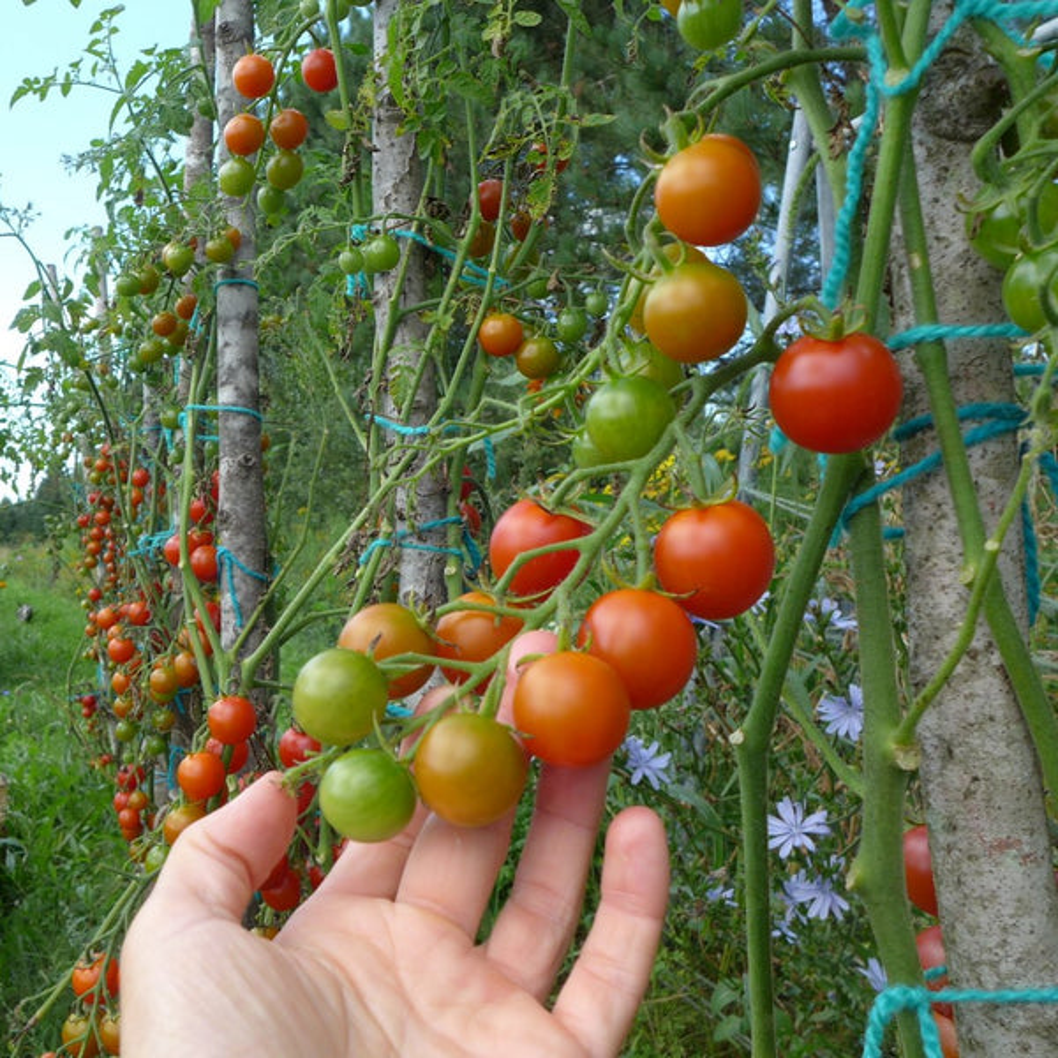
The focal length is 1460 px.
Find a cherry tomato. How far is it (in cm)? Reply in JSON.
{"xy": [834, 392], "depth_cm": 36.9}
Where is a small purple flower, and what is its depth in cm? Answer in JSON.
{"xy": [794, 827], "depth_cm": 64.0}
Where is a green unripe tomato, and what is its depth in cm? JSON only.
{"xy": [367, 796], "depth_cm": 38.8}
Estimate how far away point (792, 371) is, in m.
0.38
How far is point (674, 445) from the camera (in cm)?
40.6
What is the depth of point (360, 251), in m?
0.69
